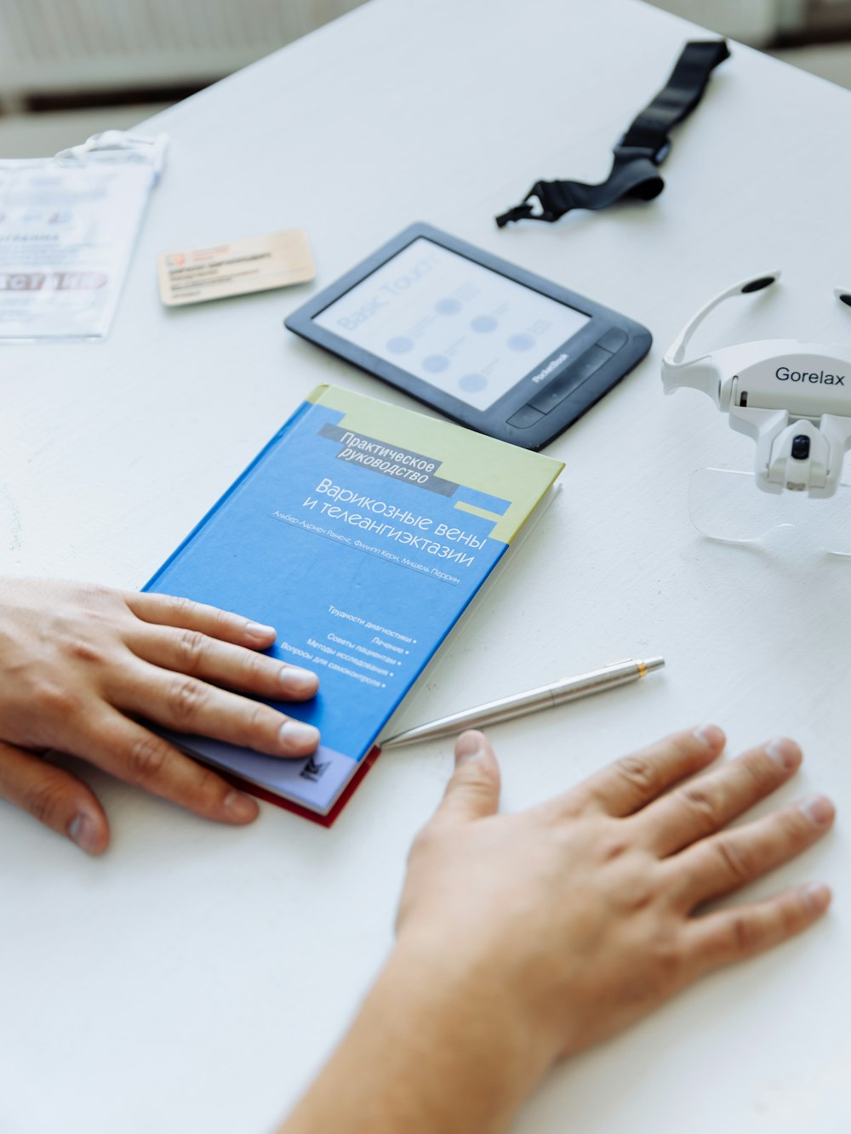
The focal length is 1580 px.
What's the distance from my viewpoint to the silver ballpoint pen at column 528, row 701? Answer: 27.4 in
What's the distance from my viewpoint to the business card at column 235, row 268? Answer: 35.2 in
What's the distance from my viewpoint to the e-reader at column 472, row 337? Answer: 33.1 in
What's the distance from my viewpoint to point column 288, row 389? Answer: 32.7 in
